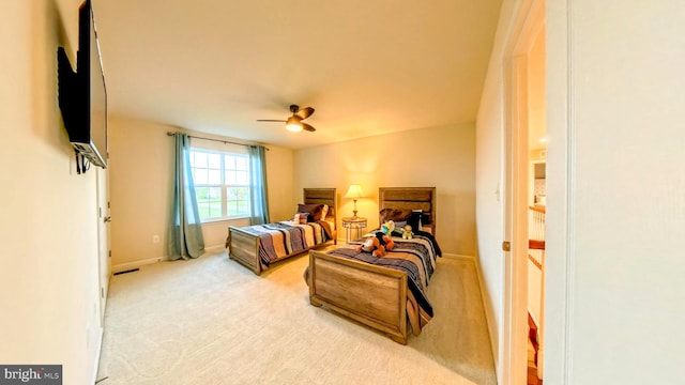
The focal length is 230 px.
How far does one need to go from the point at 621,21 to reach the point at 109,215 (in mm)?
4787

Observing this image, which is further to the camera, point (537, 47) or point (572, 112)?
point (537, 47)

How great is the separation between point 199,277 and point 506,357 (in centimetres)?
347

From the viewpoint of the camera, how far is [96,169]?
6.84 feet

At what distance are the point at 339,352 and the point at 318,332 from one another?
0.99 feet

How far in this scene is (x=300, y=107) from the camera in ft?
9.77

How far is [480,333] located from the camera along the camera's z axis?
196 centimetres

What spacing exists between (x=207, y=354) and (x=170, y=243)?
9.45 feet

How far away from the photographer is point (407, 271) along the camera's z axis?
6.63ft

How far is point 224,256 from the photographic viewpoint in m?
4.11

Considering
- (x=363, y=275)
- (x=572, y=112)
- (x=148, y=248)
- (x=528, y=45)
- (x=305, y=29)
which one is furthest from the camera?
(x=148, y=248)

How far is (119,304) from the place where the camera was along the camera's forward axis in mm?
2438

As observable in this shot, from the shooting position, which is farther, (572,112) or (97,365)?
(97,365)

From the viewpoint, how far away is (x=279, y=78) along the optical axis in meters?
2.27

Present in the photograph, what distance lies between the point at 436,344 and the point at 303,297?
55.6 inches

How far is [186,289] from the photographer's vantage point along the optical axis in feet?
9.26

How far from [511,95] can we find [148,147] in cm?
476

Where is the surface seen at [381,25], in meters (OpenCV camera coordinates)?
(0.27, -1.14, 1.57)

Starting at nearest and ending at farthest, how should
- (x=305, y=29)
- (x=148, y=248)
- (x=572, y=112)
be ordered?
(x=572, y=112), (x=305, y=29), (x=148, y=248)

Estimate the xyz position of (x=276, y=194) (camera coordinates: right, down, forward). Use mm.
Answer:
(-1627, 40, 5688)

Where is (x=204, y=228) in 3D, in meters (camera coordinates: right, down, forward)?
(-2.63, 0.69, 4.40)

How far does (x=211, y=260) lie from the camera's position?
3885 millimetres

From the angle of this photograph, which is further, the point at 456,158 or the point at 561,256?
the point at 456,158
